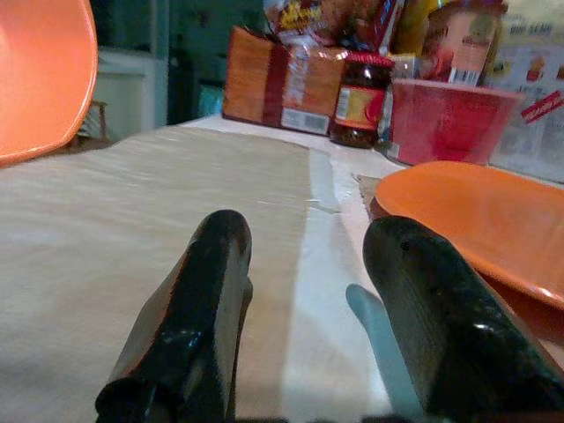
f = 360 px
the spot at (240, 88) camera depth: 0.50 m
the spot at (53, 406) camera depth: 0.08 m
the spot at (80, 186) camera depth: 0.19 m
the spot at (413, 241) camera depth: 0.08 m
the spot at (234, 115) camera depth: 0.52 m
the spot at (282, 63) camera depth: 0.48 m
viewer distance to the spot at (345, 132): 0.45 m
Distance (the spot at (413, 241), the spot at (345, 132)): 0.38 m
